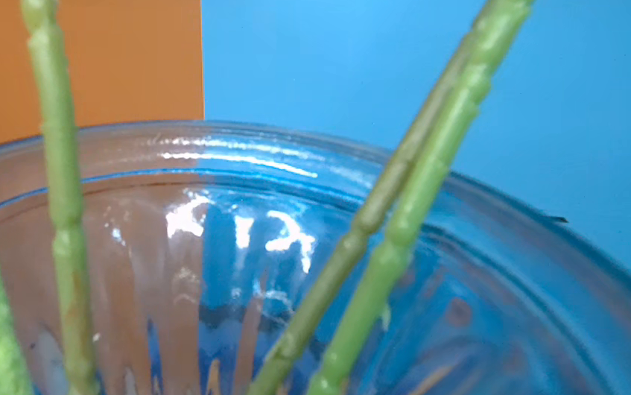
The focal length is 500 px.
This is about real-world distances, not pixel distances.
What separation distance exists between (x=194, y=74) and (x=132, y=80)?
0.035m

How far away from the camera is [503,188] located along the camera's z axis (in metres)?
0.247

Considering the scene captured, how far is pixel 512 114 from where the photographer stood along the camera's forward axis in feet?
0.768

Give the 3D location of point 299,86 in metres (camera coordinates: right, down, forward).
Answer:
(-0.010, -0.049, 0.239)

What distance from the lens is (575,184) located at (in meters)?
0.243

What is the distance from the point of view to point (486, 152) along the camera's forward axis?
0.242 meters

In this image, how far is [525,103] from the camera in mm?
232

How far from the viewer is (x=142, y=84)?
0.807 feet

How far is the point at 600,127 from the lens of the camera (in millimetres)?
233

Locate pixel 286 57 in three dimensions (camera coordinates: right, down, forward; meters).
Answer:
(-0.015, -0.062, 0.234)

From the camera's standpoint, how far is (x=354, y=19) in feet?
0.737

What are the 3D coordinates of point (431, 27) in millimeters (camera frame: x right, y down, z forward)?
(45, -67, 223)

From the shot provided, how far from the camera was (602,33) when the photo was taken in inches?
8.62
